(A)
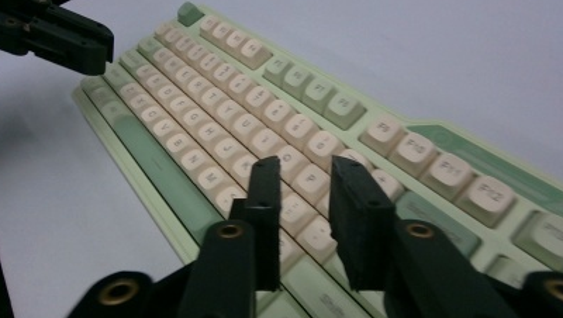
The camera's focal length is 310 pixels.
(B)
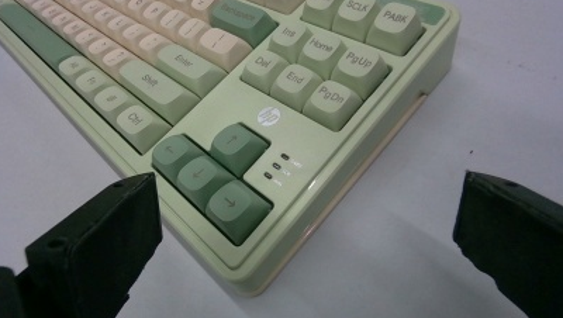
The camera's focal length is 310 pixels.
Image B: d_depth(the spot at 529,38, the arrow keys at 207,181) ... 48 mm
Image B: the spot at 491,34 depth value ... 167 mm
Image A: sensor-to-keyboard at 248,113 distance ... 194 mm
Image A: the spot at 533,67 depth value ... 218 mm
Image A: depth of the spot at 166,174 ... 181 mm
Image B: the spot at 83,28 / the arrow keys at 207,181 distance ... 154 mm
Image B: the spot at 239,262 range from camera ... 102 mm
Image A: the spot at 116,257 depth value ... 187 mm
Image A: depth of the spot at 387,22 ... 272 mm
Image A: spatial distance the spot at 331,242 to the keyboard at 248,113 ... 96 mm
